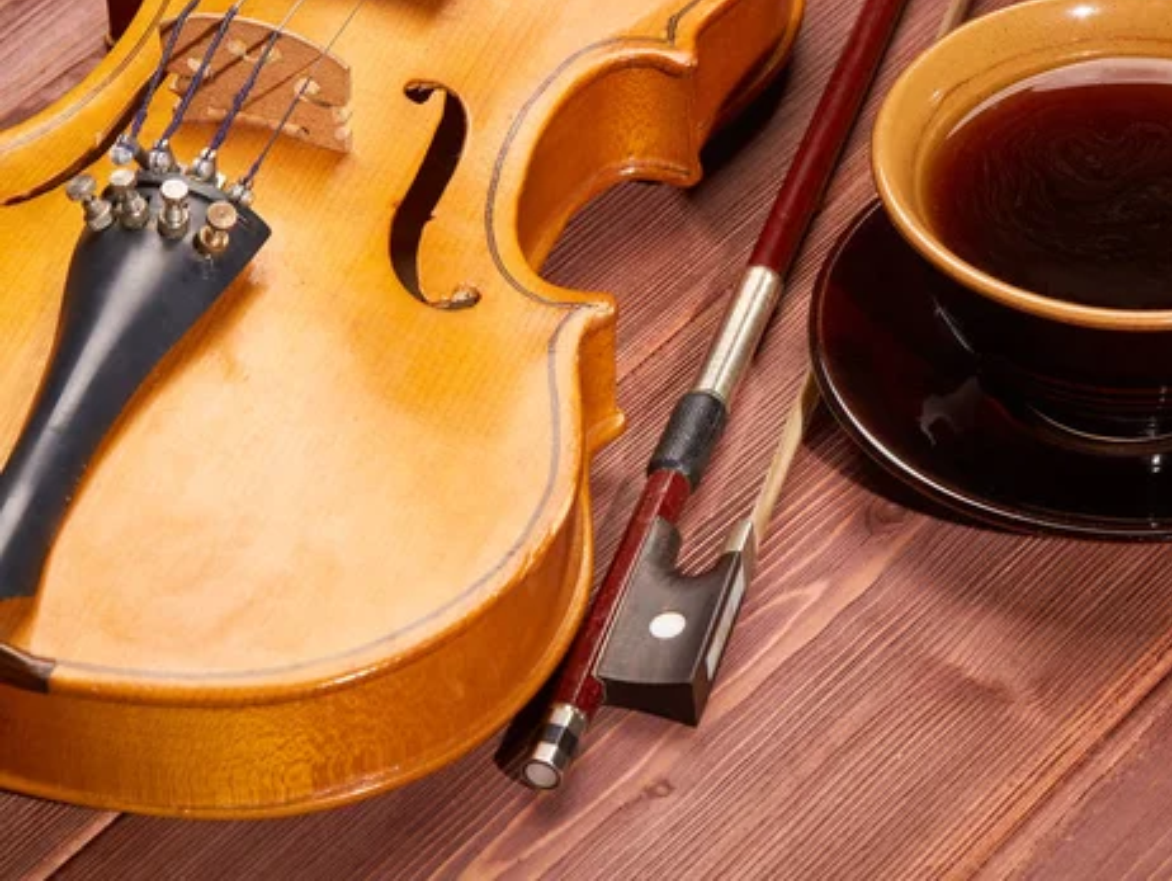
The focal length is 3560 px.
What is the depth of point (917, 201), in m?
0.753
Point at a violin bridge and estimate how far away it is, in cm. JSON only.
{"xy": [272, 79], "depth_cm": 76.8}
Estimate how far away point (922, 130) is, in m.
0.765
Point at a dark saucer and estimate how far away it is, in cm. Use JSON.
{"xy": [1099, 481], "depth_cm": 75.0}
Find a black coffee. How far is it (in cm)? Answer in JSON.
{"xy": [1137, 186], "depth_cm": 76.3}
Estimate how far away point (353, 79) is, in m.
0.788
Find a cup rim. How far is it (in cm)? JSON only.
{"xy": [1127, 316], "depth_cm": 71.2}
